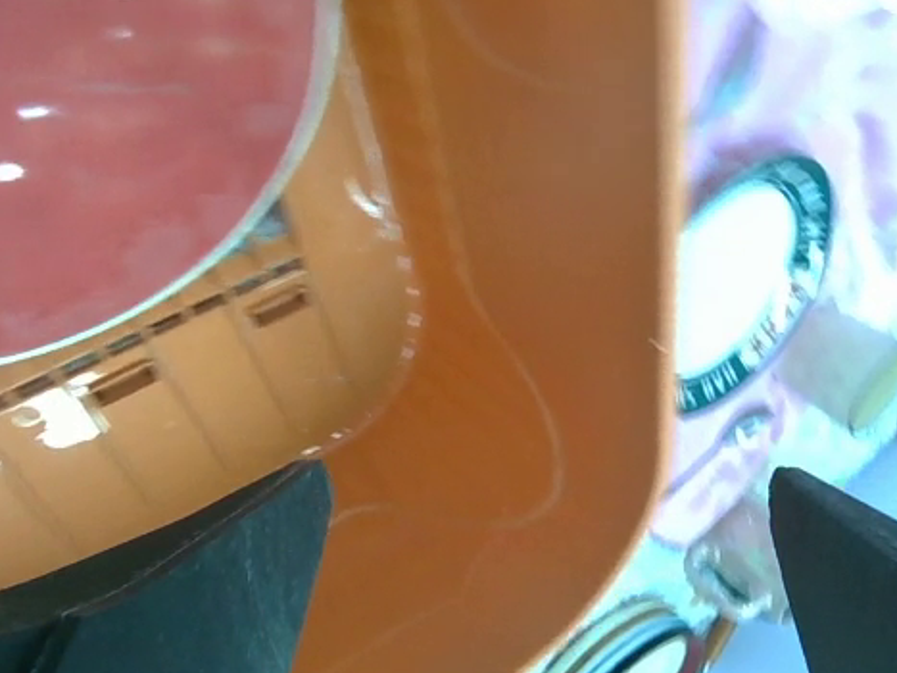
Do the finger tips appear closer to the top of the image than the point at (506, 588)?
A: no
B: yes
B
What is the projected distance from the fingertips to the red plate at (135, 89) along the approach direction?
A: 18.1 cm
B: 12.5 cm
B
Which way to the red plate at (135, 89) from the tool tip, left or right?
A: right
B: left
B
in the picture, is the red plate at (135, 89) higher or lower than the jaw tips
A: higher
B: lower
A
